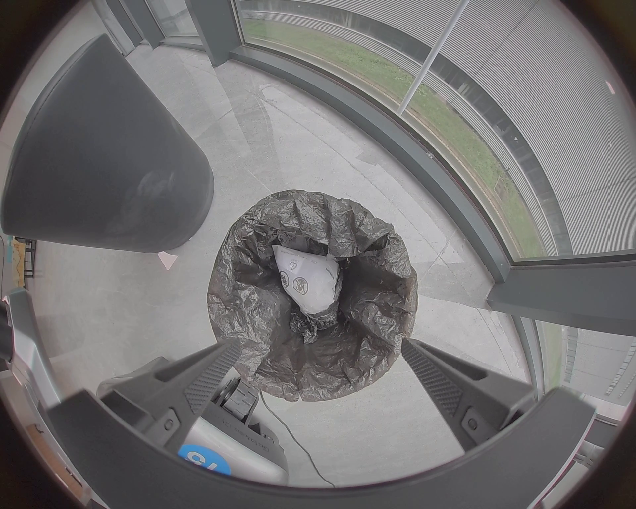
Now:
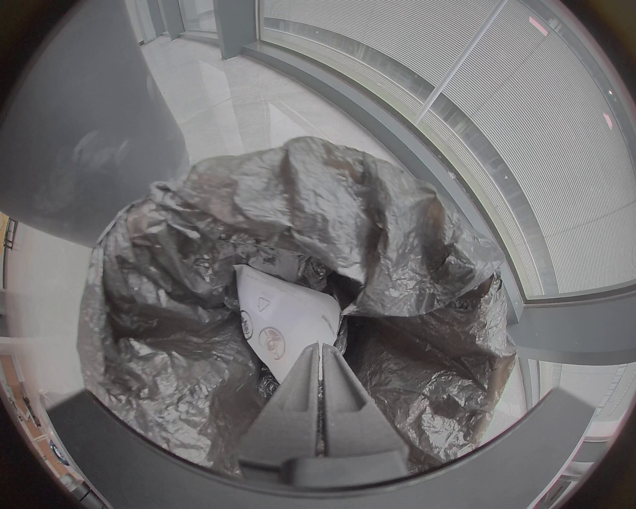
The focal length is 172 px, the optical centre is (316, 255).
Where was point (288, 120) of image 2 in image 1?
[286, 125]
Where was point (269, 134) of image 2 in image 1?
[273, 141]
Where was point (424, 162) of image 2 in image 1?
[403, 148]
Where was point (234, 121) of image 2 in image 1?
[241, 132]
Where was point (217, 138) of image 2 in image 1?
[230, 150]
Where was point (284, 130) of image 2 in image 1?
[284, 135]
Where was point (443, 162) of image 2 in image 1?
[422, 145]
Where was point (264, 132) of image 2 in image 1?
[268, 140]
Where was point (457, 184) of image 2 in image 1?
[436, 162]
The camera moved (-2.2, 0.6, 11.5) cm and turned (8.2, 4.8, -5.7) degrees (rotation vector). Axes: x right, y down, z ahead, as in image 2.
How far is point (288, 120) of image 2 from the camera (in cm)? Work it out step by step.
Match in image 1: (286, 125)
Lens distortion: too large to triangulate
Depth ≈ 34.4 cm
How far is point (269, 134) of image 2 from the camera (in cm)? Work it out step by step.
Match in image 1: (273, 141)
Lens distortion: too large to triangulate
Depth ≈ 32.9 cm
